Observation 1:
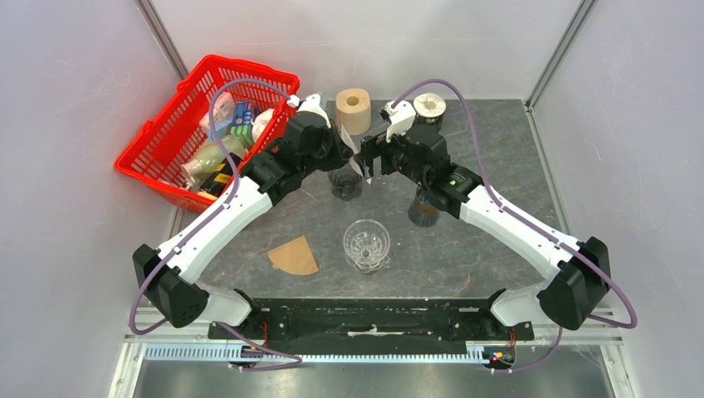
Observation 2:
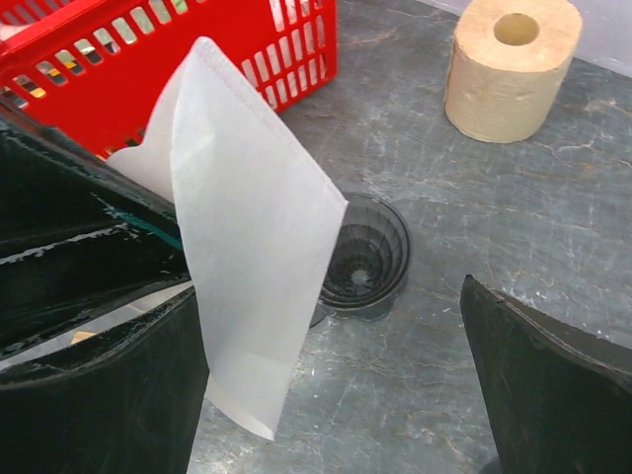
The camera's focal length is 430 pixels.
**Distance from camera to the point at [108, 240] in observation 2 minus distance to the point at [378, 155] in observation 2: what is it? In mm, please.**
about -356 mm

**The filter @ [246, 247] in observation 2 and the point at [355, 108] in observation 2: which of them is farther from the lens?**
the point at [355, 108] in observation 2

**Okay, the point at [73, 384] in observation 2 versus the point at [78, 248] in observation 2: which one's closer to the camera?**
the point at [73, 384] in observation 2

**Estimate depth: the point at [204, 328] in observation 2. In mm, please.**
about 133 mm

